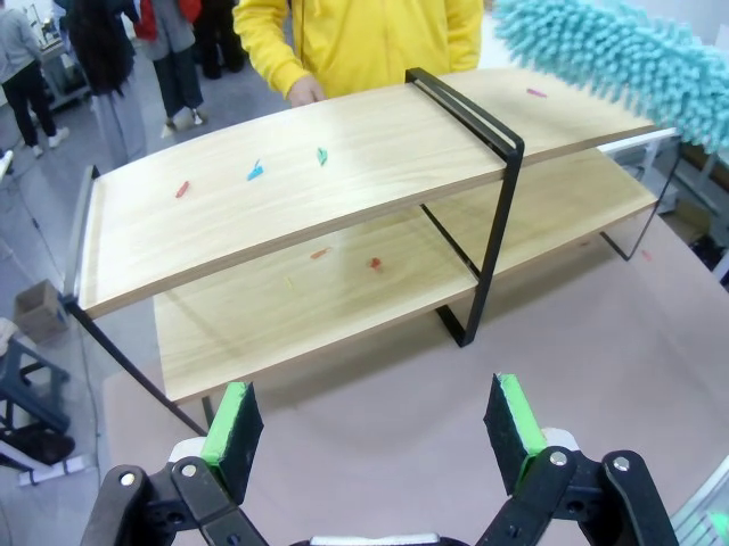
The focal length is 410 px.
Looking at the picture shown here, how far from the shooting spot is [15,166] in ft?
9.157

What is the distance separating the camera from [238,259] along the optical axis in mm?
315

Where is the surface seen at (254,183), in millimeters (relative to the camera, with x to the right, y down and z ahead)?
(-100, -87, 361)

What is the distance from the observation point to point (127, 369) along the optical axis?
342 mm

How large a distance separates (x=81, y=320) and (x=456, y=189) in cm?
34.2

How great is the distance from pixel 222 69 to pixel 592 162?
11.739 ft

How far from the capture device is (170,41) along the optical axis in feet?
6.928

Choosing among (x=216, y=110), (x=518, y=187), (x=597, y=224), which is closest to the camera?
(x=597, y=224)

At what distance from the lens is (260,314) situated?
492 millimetres

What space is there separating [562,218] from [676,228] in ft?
6.220

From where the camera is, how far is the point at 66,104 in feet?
11.372

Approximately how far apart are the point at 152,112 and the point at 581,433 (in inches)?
141.06

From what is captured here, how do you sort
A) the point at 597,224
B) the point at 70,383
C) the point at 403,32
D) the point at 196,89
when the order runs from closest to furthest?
1. the point at 597,224
2. the point at 403,32
3. the point at 70,383
4. the point at 196,89

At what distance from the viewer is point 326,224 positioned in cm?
32.7

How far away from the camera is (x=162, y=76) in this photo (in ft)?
7.529

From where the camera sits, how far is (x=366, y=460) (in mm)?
525

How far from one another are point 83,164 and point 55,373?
6.005 ft

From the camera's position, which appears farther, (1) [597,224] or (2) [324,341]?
(1) [597,224]

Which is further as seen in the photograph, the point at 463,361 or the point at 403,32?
the point at 403,32

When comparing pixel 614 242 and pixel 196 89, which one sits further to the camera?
pixel 196 89

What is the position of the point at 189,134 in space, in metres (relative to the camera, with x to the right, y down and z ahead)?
(-1.234, -1.021, 2.626)

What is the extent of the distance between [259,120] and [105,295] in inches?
10.14

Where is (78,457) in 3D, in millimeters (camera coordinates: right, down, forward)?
(-1222, 764, 1346)
